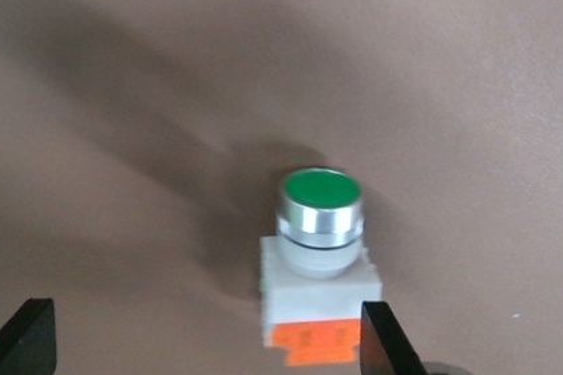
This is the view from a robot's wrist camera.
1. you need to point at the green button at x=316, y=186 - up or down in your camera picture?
up
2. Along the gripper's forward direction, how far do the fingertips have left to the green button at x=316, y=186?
0.9 cm
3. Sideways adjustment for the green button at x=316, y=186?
3.4 cm to the right
